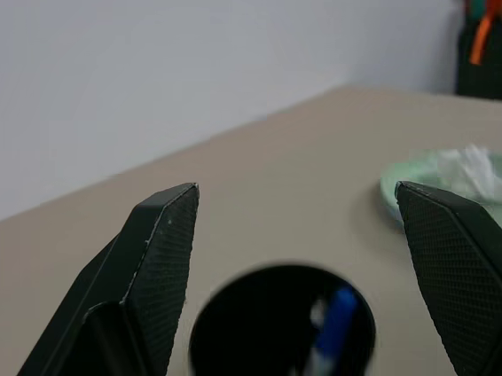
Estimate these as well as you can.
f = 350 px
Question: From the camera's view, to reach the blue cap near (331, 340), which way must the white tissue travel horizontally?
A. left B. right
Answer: A. left

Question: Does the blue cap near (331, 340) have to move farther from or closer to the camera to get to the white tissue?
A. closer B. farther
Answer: B. farther

